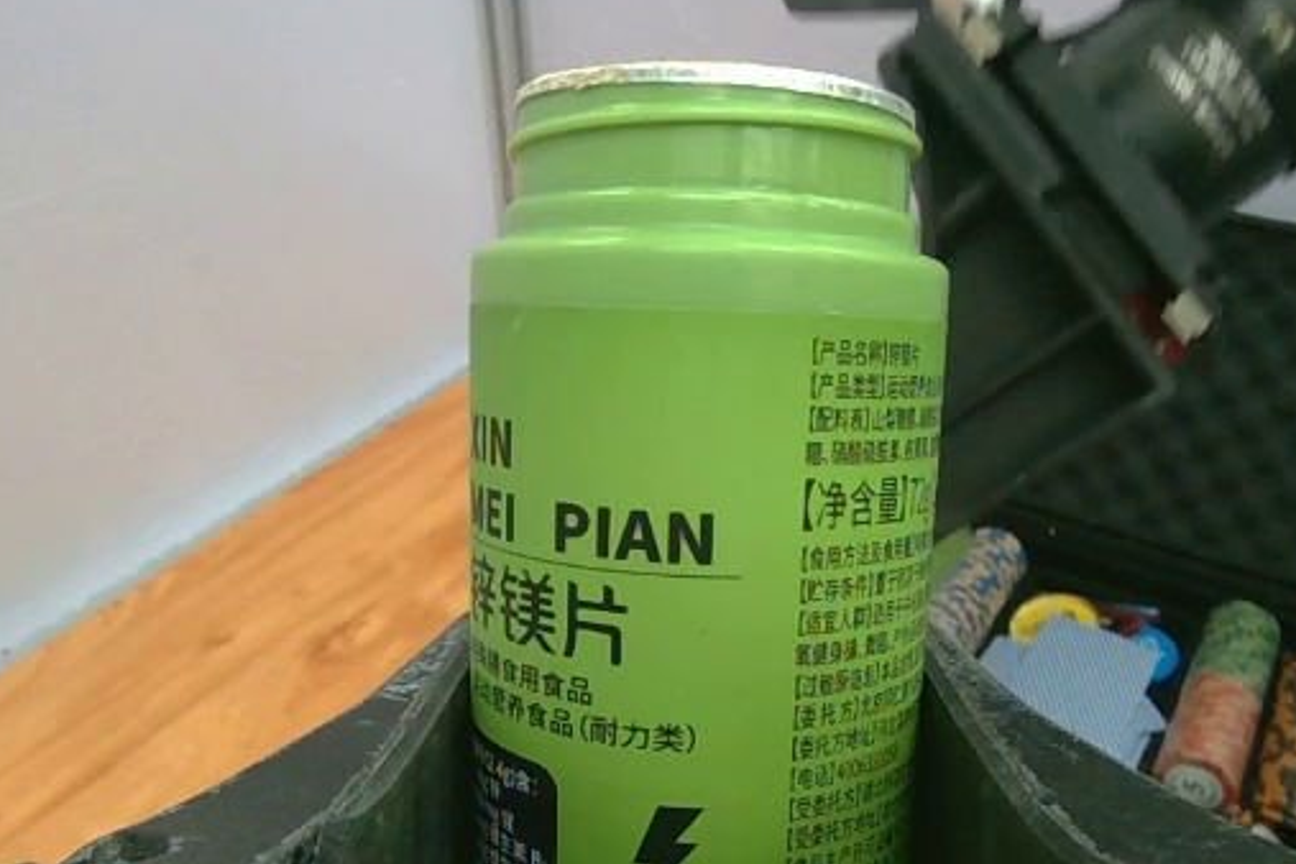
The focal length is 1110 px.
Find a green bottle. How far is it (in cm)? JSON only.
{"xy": [709, 292], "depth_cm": 9.2}
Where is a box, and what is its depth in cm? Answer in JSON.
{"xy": [1258, 492], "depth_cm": 64.4}
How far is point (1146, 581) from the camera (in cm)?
66.1
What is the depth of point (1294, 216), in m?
0.665
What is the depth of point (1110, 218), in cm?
24.3
